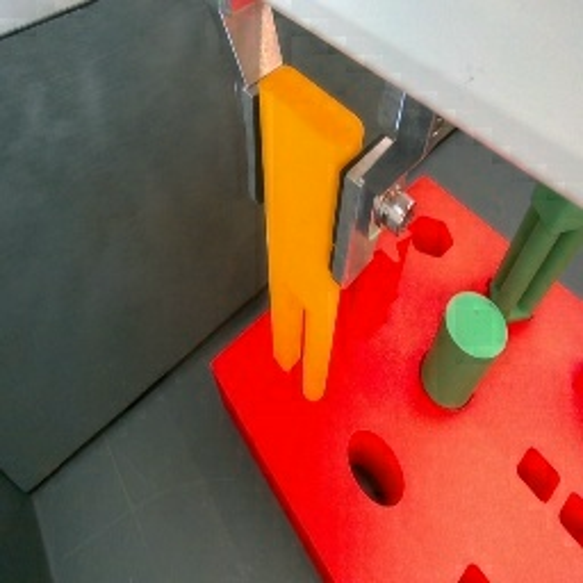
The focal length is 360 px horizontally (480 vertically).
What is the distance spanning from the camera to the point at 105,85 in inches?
10.17

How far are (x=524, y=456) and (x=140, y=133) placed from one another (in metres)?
0.311

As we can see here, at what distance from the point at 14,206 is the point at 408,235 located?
0.858 ft

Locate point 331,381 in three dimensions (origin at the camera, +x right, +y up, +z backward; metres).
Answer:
(0.031, -0.043, -0.235)

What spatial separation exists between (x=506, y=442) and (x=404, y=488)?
0.068 m

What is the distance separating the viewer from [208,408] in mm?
282

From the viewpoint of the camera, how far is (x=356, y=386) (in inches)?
9.17

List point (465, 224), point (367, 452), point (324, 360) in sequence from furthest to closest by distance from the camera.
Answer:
1. point (465, 224)
2. point (367, 452)
3. point (324, 360)

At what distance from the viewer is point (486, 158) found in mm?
409

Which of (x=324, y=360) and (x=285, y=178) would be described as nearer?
(x=285, y=178)

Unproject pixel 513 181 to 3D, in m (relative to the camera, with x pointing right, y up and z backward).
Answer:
(0.253, 0.094, -0.390)

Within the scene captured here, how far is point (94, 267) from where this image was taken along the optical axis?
0.262 metres

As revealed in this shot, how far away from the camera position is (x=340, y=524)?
196 mm

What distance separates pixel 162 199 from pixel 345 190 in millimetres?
212

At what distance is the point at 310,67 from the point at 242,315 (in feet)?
0.607

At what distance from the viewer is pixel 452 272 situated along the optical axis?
273mm

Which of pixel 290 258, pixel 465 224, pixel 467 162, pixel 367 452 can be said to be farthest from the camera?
pixel 467 162

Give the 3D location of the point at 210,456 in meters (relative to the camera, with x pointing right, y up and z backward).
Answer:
(-0.055, -0.091, -0.265)

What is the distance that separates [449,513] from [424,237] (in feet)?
0.576

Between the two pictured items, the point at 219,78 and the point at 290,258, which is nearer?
the point at 290,258

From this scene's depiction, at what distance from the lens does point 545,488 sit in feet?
0.684

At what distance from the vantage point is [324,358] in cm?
18.7

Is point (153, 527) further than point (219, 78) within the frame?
No
